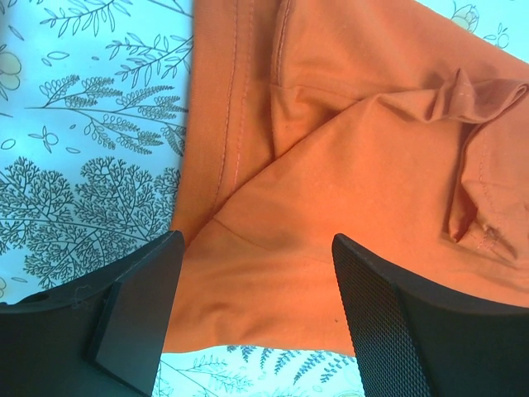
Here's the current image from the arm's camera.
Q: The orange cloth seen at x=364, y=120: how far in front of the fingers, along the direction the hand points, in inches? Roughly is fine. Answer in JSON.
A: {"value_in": 2}
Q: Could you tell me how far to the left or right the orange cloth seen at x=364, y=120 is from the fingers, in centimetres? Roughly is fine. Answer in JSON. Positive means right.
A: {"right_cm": 6}
